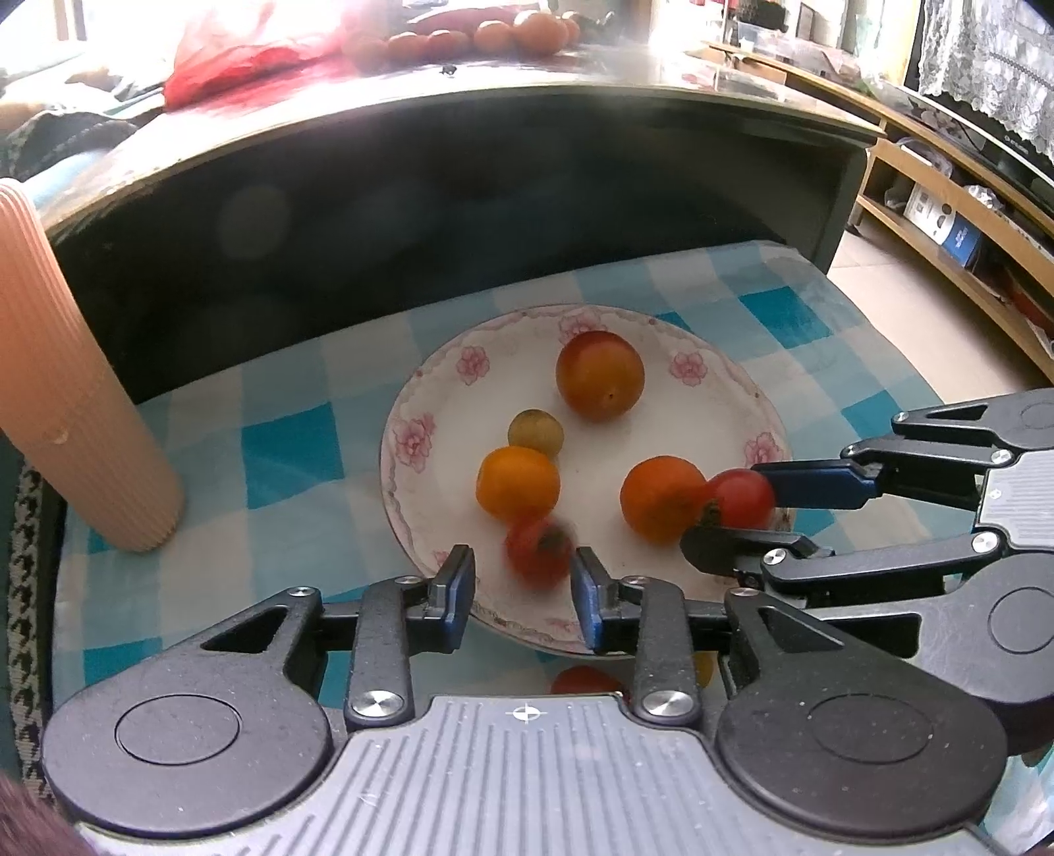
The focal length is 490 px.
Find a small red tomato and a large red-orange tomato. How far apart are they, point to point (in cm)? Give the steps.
Small red tomato: at (539, 552), depth ≈ 17.4 cm
Large red-orange tomato: at (599, 375), depth ≈ 22.1 cm
Offset in the image plane ≈ 7.6 cm
Depth offset = 22.1 - 17.4 = 4.7 cm
Straight-line distance = √(offset in the image plane² + depth offset²) = √(7.6² + 4.7²) = 8.9 cm
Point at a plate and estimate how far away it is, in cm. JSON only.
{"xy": [697, 375], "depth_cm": 24.4}
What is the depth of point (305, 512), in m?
0.22
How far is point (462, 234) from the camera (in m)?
0.27
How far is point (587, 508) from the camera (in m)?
0.22
